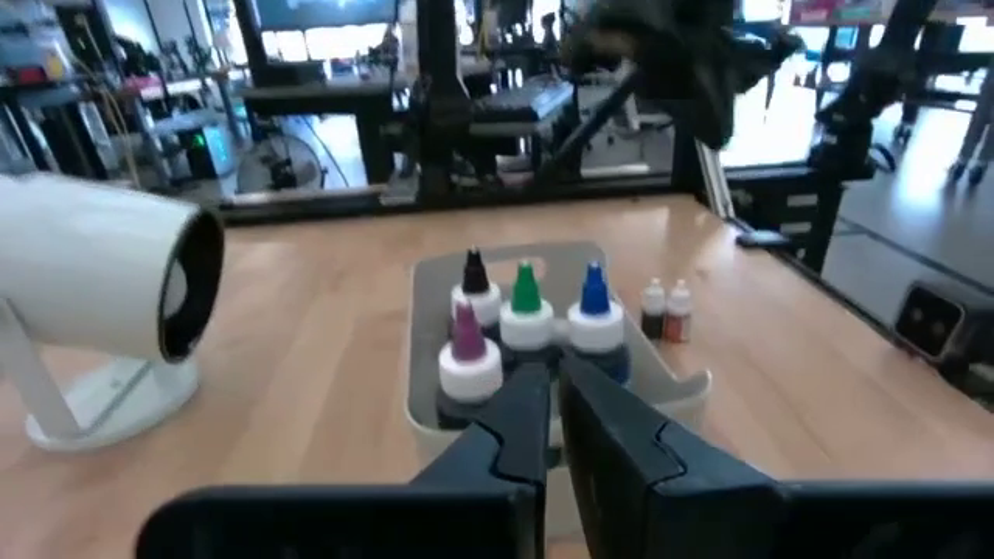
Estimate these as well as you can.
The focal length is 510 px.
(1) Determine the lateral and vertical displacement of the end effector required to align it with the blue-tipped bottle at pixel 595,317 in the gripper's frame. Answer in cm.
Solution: 3.5 to the right / 4.2 down
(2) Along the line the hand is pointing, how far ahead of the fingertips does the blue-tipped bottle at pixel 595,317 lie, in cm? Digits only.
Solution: 12.6
